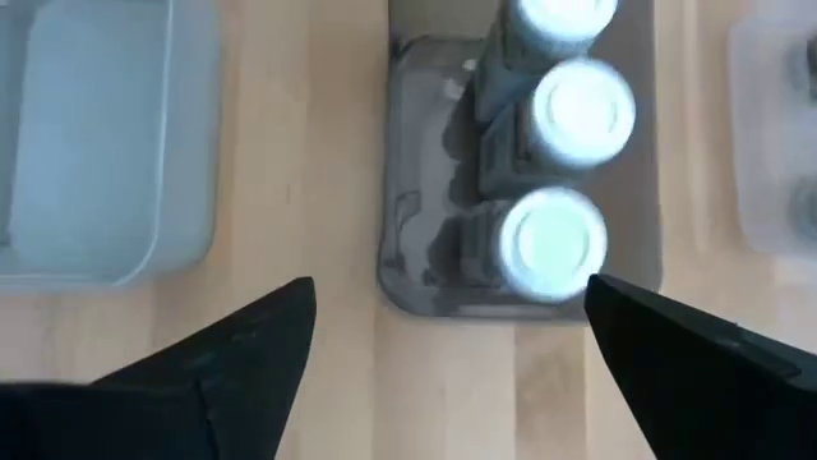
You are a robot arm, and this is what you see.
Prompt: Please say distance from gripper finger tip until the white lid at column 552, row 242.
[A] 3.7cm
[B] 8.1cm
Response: [B] 8.1cm

